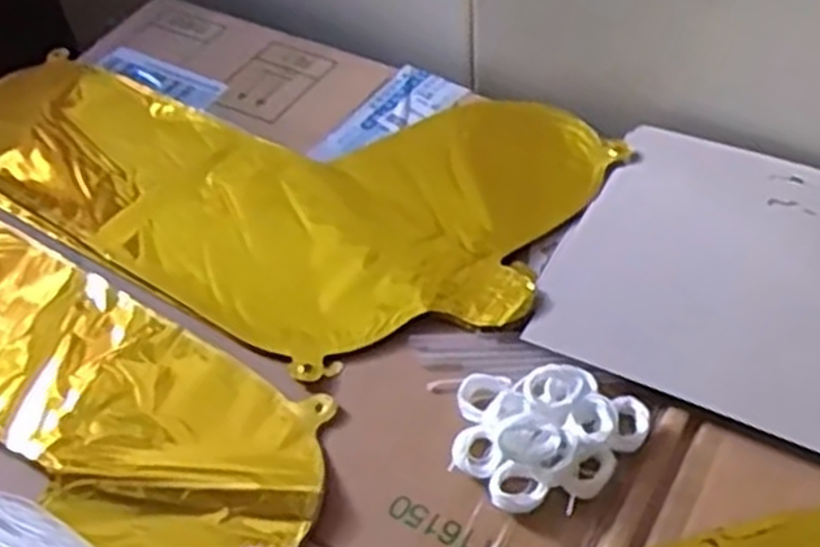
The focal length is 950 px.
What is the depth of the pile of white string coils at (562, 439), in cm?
43.9
